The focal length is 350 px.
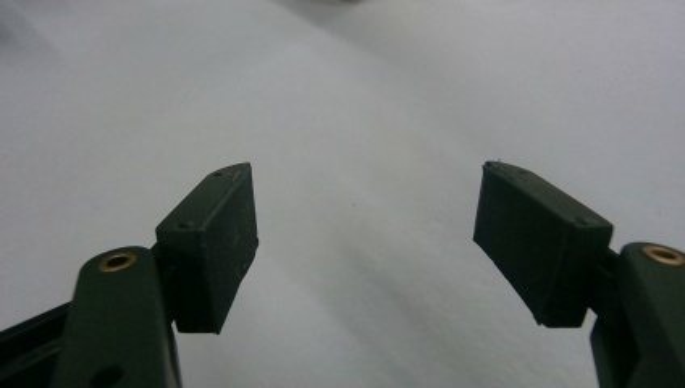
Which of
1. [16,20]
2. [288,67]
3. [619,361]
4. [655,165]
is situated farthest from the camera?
[16,20]

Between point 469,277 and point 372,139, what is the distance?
0.288 ft

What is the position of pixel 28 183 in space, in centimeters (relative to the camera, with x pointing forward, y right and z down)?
(18.6, -16.8, -0.5)

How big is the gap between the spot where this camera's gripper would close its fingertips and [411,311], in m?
0.060

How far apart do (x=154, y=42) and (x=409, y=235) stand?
0.722ft

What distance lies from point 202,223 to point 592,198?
0.598 feet

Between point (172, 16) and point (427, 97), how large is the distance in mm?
198

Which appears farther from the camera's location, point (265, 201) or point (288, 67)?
point (288, 67)

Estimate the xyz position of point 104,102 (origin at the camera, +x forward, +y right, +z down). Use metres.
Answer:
(0.216, -0.147, -0.056)

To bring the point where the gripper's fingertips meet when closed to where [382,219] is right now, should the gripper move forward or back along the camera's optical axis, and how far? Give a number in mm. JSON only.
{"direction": "forward", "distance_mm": 59}

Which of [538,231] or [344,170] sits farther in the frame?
[344,170]

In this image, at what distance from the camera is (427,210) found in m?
0.172

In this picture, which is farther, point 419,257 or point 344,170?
point 344,170

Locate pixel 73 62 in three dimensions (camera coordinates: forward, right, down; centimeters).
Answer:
(23.6, -18.2, -8.9)

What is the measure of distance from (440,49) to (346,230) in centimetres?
14.5

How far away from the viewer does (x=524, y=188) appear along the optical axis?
86 mm

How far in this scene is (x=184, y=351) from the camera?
14.2 cm

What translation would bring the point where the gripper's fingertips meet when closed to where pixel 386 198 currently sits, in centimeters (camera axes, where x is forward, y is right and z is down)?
(6.4, 1.4, -0.4)

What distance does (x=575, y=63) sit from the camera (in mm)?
223

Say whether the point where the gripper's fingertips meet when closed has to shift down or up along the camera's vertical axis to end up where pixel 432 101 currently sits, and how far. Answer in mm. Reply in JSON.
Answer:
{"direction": "up", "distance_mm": 62}

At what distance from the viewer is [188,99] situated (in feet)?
0.705

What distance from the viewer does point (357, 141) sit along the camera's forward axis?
0.195 meters

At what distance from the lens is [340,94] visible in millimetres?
214

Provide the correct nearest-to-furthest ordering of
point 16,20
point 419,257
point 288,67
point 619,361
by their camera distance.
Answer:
point 619,361 < point 419,257 < point 288,67 < point 16,20

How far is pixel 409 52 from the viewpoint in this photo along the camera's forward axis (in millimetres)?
232

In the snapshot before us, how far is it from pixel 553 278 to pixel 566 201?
0.059 feet

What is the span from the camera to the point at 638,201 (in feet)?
0.558
